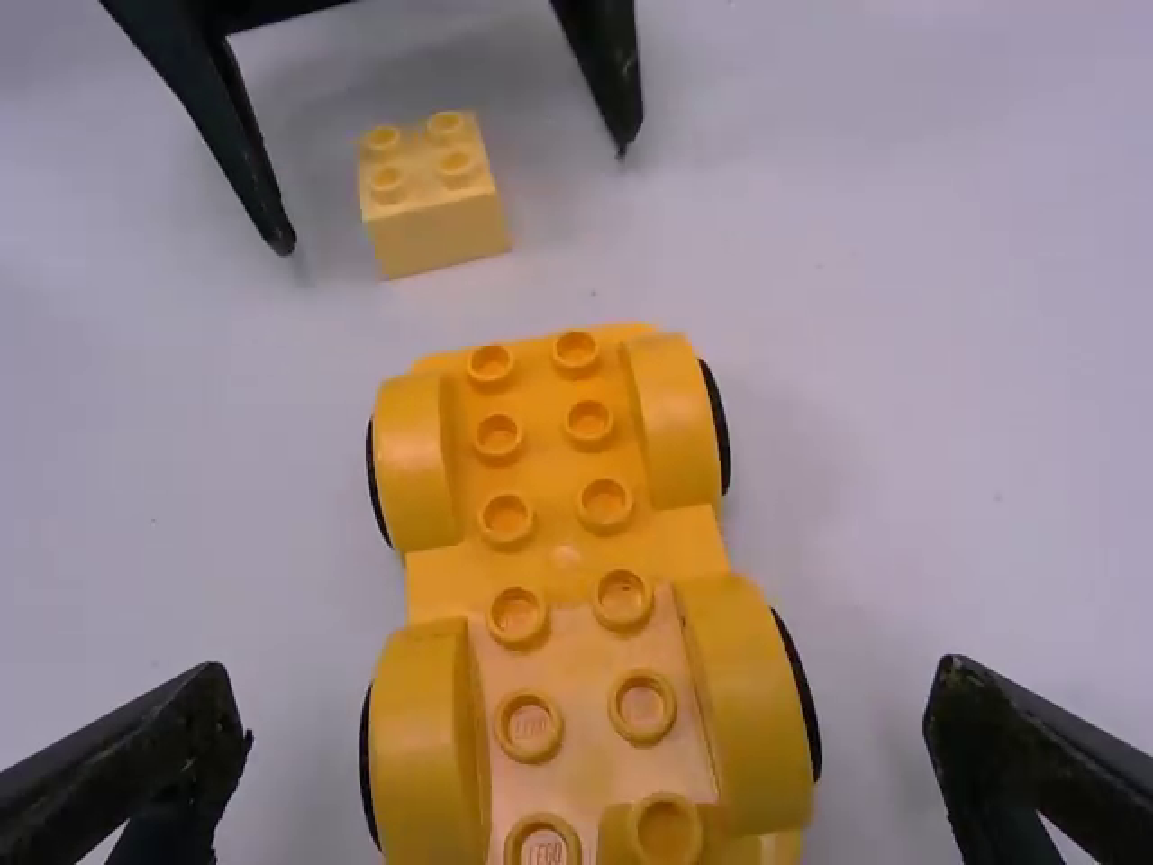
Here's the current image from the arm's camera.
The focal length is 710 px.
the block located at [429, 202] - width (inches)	1.2
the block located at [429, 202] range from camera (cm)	16.4
